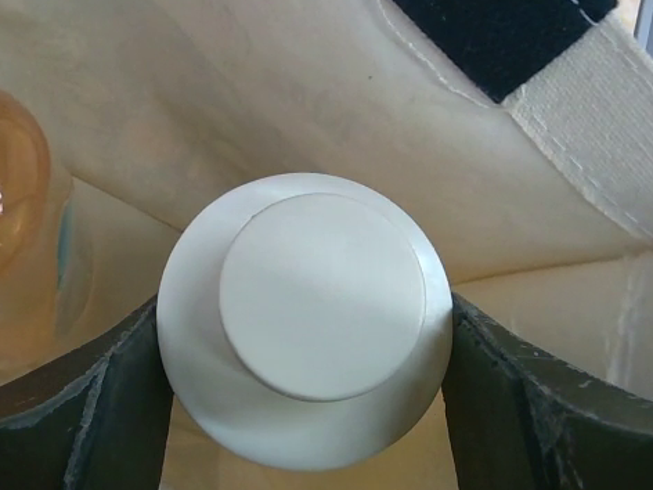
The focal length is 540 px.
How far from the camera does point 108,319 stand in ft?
0.942

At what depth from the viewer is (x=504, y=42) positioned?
13.0cm

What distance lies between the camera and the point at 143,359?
0.111 m

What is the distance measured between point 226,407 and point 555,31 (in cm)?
11.1

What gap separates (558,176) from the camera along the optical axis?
148 millimetres

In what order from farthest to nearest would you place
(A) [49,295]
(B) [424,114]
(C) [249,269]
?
1. (A) [49,295]
2. (B) [424,114]
3. (C) [249,269]

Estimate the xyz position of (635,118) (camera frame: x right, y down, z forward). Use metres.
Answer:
(0.072, -0.029, 0.126)

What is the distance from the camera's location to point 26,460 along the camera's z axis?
0.067 m

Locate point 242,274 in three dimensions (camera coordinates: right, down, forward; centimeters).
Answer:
(-1.6, 0.6, 10.3)

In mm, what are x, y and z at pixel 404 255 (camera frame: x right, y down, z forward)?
(15, 2, 108)

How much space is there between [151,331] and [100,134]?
0.180 metres

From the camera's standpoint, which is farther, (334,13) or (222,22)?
(222,22)

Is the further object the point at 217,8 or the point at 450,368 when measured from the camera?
the point at 217,8

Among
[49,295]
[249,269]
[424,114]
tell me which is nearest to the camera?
[249,269]

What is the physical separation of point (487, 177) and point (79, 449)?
12.7cm

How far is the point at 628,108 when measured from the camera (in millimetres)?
126

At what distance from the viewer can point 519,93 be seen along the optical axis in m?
0.137

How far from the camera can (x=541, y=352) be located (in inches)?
4.04

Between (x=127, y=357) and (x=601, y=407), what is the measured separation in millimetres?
81

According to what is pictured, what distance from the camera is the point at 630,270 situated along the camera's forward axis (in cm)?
14.1

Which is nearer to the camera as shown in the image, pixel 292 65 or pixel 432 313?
pixel 432 313

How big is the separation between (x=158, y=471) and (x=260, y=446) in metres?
0.026

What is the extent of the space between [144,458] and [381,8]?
122 millimetres
